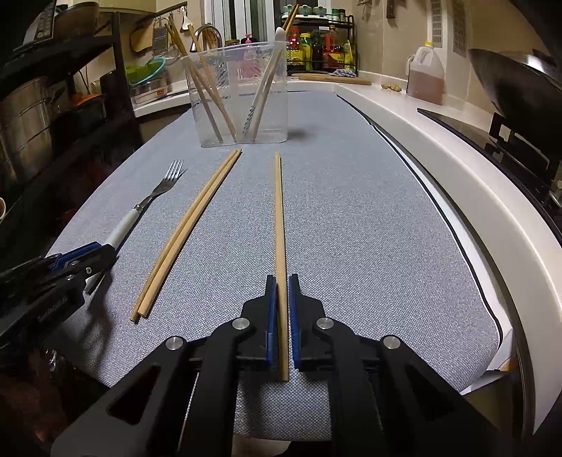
Is the point at (272,62) nearer to the point the photo was taken from than the point at (272,404)? Reply YES or NO.

NO

The worktop near (368,228) and the single chopstick near (279,246): distance? [centimeters]

7.4

distance from camera to the worktop near (368,228)? [centimeters]

16.5

I want to know how far the single chopstick near (279,246) is from the camera. [centimeters]

15.5

What is the depth separation between the point at (297,326) and the point at (148,161), the farther of the two? [centimeters]

21.9

please estimate depth for the point at (324,81)
[centimeters]

65.5

